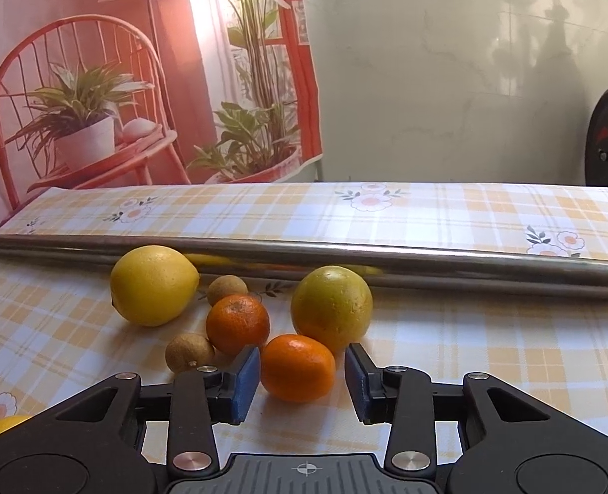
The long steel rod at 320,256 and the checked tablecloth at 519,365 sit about 141 millimetres from each other.
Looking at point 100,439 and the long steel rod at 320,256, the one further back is the long steel rod at 320,256.
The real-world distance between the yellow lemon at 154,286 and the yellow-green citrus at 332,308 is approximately 113 millimetres.
